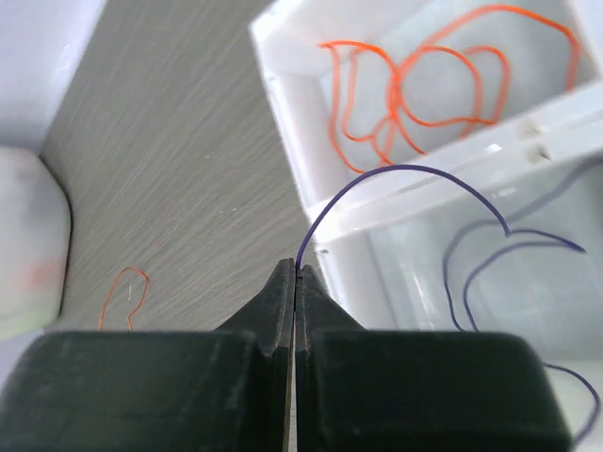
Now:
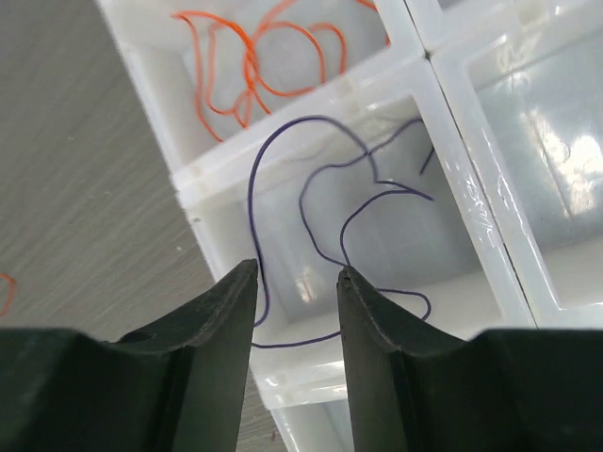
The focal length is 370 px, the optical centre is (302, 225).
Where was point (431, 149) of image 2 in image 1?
out of view
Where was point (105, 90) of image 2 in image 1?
[243, 113]
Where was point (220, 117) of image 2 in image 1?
[354, 144]
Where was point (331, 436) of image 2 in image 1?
out of view
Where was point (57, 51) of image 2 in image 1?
[205, 77]
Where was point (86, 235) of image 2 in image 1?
[212, 247]
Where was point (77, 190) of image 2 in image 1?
[208, 204]
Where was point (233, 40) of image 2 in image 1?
[375, 64]
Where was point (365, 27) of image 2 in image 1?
[537, 48]
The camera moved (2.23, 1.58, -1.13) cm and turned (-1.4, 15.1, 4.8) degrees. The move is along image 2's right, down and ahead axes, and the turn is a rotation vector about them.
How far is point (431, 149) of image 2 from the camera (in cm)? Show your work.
In image 1: out of view, so can't triangulate
Depth by eye ≈ 21.7 cm
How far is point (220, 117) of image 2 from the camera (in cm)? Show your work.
In image 1: (354, 144)
Lens distortion: small
With the camera's turn undone = (354, 144) rotated by (1.4, -15.1, -4.8) degrees = (249, 134)
Parallax in x = 249 - 220 = 29 px
Pixels from centre = 249 - 302 = -53 px
Depth = (focal length * move right - pixels from centre * move ahead) / parallax = (370 * 2.23 - (-53) * (-1.13)) / 29 = (825.1 - 59.89) / 29 = 765.21 / 29 = 26.4 cm
